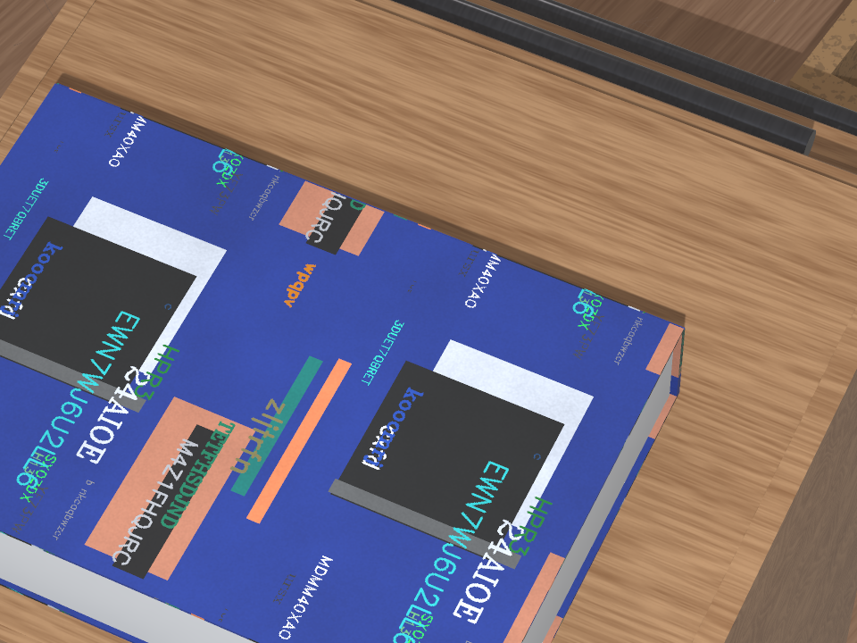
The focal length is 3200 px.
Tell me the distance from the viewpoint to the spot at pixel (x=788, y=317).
The depth is 35.6 inches.
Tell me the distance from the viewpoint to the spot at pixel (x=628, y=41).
The depth is 44.4 inches.
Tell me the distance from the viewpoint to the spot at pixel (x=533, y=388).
The depth is 33.6 inches.
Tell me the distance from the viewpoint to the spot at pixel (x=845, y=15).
The depth is 52.5 inches.
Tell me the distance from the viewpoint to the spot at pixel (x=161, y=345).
The depth is 34.0 inches.
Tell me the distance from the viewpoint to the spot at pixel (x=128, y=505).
The depth is 32.9 inches.
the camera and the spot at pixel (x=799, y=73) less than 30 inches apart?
No.
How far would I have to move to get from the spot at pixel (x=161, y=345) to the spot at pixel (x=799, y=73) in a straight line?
I get 20.4 inches.
